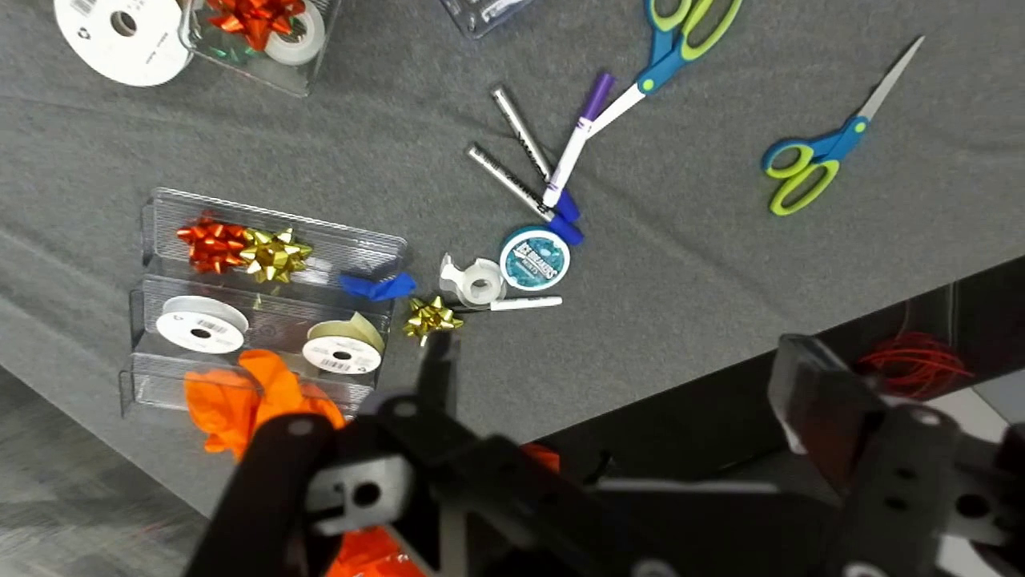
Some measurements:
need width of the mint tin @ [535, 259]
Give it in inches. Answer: It measures about 3.1 inches.
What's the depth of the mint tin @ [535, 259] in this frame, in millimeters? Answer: That's 651 millimeters.
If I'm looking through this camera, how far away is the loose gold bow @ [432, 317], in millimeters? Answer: Looks like 682 millimeters.
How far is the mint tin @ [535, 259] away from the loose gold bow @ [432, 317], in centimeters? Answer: They're about 13.9 centimeters apart.
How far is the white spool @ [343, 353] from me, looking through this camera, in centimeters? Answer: It's roughly 62.7 centimeters from the lens.
